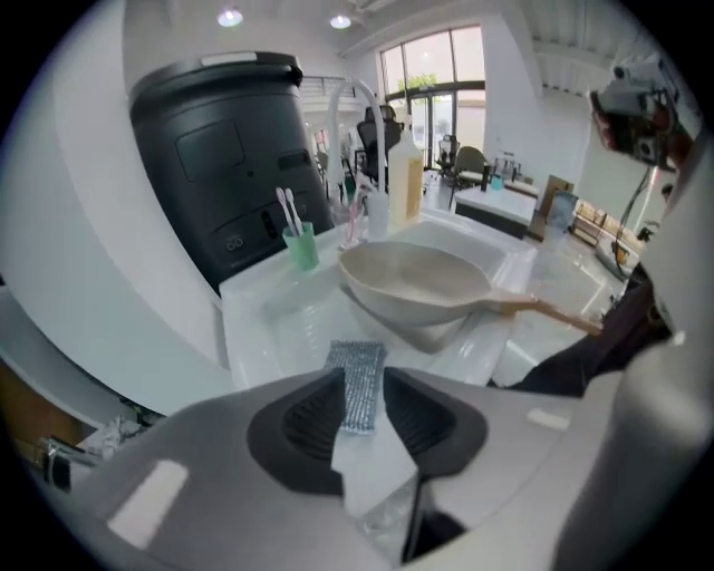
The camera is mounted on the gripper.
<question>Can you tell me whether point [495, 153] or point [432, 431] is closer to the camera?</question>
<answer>Point [432, 431].</answer>
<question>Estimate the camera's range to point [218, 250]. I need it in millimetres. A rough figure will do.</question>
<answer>378 mm.</answer>
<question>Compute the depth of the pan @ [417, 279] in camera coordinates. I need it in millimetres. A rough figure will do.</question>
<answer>429 mm.</answer>
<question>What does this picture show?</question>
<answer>A gripper holds a scrubber in front of a white sink with a pan resting on it, inside a bright, open room.</answer>
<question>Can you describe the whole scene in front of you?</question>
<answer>Your gripper is holding a silvery-blue textured scrubber by its pale handle, close to a white sink with a wooden-handled pan on it. A cup with toothbrushes, a tall white faucet and a bottle of yellowish liquid stand along the back of the sink, with a large black object behind them. Further back is a bright room with chairs, tables and tall windows, and part of a person is visible on the right.</answer>
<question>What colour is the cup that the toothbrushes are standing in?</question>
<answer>The cup is green.</answer>
